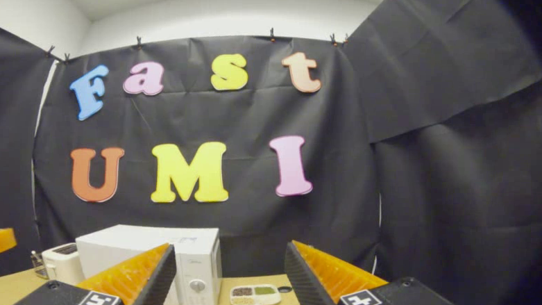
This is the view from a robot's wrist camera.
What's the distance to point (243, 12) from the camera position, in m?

Approx. 1.431 m

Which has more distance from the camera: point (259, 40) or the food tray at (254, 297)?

Point (259, 40)

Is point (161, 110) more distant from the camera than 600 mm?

Yes

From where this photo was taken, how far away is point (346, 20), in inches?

Approx. 59.3 in

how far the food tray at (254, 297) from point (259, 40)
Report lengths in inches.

Approx. 55.5 in

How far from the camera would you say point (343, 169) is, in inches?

Approx. 40.3 in

